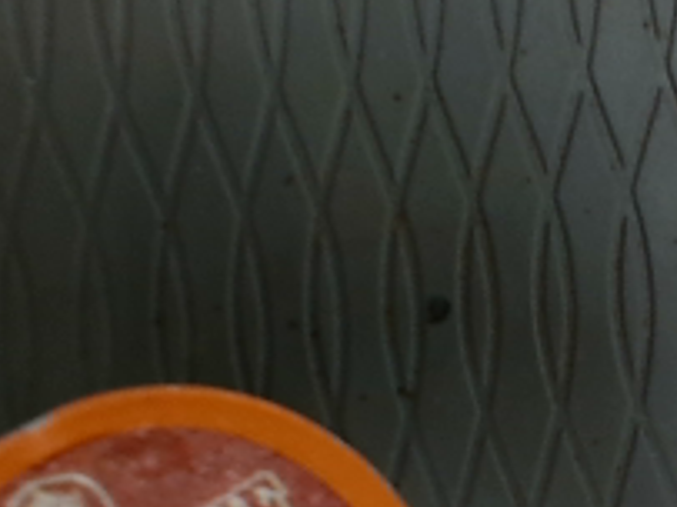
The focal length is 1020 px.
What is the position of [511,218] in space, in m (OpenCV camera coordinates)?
(0.022, -0.005, 0.131)

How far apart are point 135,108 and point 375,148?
0.101 ft

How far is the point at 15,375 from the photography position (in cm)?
13.3

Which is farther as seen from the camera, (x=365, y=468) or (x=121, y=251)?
(x=121, y=251)

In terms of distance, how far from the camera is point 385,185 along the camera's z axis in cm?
13.2

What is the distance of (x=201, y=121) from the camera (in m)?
0.132

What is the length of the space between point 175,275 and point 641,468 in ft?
0.214

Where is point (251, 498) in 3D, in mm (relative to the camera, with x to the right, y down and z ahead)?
(-8, 22, 89)

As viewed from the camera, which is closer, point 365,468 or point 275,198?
point 365,468

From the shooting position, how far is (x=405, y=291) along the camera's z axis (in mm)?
131

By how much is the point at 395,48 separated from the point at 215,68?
0.076 feet

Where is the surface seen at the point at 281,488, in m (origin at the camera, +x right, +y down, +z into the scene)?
(-0.005, 0.021, 0.089)

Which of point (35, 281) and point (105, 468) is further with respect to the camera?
point (35, 281)

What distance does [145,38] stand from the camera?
13.3cm

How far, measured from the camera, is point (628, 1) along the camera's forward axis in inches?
5.15

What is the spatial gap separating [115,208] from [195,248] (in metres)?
0.011

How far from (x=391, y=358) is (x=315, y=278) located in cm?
1.4

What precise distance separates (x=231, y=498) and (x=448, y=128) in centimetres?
6.1

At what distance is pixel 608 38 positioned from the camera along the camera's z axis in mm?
131

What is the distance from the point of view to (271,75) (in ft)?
0.434

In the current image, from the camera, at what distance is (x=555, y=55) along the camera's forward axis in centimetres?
13.1
